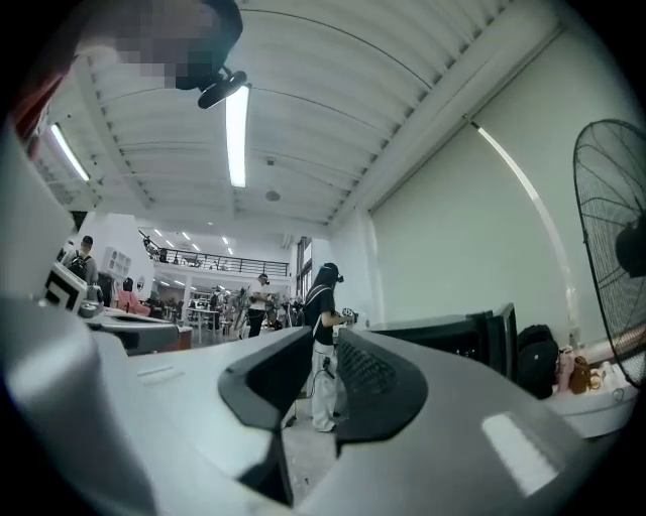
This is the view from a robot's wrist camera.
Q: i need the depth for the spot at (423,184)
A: 1.42 m
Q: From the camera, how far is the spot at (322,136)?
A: 1.47 m
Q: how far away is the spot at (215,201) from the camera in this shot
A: 2.22 m
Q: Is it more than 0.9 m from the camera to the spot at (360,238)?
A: yes
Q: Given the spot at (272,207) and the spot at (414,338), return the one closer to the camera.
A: the spot at (414,338)
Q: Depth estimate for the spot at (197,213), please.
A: 2.29 m
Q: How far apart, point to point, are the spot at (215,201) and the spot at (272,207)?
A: 1.01 m
